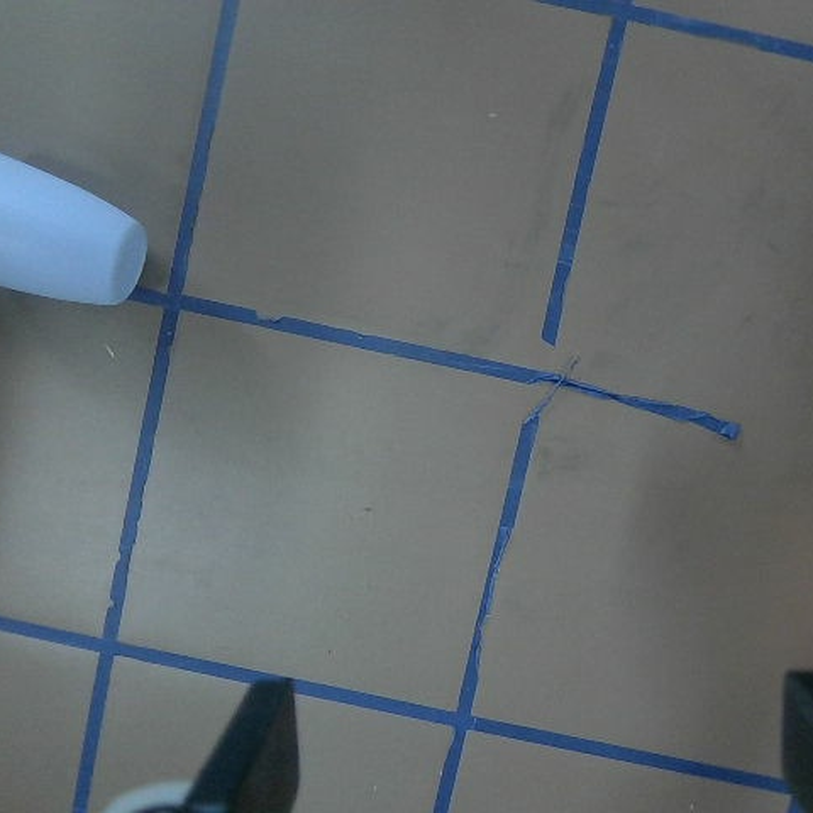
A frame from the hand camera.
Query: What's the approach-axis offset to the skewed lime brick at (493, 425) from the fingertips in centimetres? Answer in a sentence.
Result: I can't find the skewed lime brick in this picture.
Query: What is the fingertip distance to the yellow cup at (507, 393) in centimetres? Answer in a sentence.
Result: The camera can't see the yellow cup from here.
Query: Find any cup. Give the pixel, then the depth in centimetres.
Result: (36, 227), 44.0 cm
